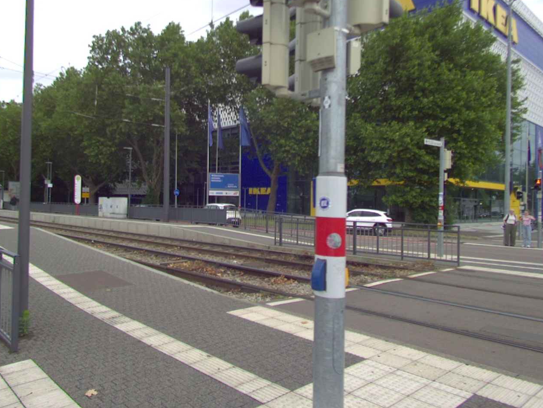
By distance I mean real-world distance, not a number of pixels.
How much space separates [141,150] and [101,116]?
48.1 feet

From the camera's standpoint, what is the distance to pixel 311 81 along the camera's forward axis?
2.90 m

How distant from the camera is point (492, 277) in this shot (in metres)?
9.58

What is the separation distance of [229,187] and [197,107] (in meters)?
11.1

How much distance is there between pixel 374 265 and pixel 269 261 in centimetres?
287

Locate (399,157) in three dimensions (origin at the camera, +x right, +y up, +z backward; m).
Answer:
(9.07, 3.24, -32.01)

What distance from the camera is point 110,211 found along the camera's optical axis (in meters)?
29.0

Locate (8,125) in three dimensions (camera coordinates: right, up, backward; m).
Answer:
(-33.49, 9.65, -51.28)

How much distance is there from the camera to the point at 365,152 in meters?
36.6

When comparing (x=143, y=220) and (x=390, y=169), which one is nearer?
(x=143, y=220)

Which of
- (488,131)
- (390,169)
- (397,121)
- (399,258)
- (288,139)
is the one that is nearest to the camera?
(399,258)

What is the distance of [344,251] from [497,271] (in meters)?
5.16

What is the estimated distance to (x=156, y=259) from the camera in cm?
1208

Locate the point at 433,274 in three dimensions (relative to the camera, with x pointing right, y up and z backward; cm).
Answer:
(336, -143, -957)

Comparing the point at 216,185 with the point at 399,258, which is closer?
the point at 399,258

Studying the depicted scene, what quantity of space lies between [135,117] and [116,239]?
23.2 m

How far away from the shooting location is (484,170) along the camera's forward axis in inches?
1349

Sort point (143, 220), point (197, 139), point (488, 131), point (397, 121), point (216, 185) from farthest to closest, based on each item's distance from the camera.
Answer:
point (197, 139)
point (216, 185)
point (397, 121)
point (488, 131)
point (143, 220)

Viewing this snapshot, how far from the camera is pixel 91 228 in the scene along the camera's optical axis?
2468cm

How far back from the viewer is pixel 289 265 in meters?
10.9

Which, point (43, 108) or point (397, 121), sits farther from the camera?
point (43, 108)

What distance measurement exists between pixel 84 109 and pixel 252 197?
34.0 meters

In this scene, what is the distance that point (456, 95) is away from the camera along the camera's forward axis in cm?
2974
